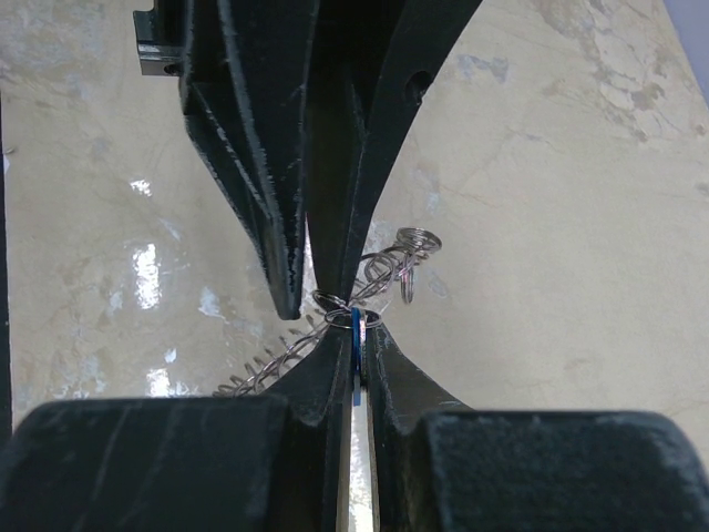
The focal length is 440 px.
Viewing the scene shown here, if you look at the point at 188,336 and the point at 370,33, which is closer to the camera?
the point at 370,33

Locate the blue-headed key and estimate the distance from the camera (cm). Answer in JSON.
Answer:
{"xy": [357, 333], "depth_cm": 12.6}

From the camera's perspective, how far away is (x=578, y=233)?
41.7 centimetres

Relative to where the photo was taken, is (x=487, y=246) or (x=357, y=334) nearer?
(x=357, y=334)

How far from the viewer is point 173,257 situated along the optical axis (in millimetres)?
345

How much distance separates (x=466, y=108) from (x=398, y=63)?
1.166 feet

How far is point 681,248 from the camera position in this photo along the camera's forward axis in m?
0.434

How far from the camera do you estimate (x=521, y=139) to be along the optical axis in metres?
0.433

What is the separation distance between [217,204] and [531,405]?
12.31 inches

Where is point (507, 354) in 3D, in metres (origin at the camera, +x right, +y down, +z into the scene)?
(0.124, 0.070, 0.374)

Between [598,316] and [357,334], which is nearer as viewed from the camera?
[357,334]

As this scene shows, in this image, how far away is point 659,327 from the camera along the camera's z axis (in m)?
0.407

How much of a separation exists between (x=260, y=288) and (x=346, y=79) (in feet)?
0.835

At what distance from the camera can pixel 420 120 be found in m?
0.418

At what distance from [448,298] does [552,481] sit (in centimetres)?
35.2

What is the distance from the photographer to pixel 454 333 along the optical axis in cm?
37.1

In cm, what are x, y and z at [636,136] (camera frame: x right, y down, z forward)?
(29.2, -14.5, 46.0)

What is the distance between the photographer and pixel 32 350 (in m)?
0.312
